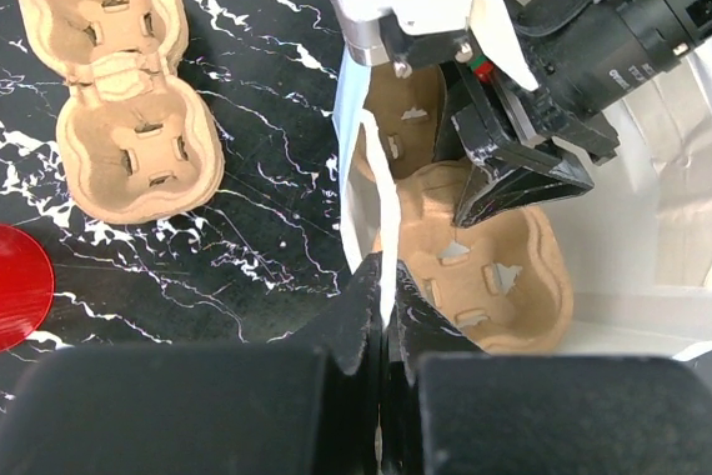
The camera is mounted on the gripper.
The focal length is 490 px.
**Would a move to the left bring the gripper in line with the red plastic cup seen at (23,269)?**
Yes.

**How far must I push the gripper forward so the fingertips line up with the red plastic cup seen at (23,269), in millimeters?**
117 mm.

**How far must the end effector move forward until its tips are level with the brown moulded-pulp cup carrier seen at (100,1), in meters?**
0.299 m.

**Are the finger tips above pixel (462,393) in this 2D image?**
Yes.

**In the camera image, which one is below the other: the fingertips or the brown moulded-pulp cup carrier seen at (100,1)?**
The fingertips.

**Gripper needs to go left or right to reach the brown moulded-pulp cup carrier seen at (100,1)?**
Left.

